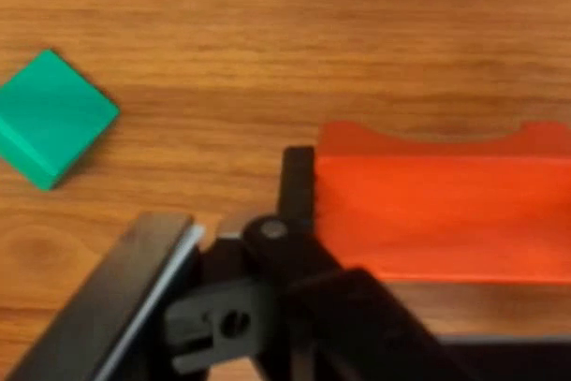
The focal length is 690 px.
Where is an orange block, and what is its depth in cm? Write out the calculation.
Location: (464, 211)
Edges: (456, 143), (456, 281)
Size in pixels = 281 − 143 = 138 px
True size ≈ 3.1 cm
Distance = focal length × true size / size in pixels = 690 × 3.1 / 138 = 15.5 cm
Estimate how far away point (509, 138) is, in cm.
15.9
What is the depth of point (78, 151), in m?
0.204
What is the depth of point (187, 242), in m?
0.115
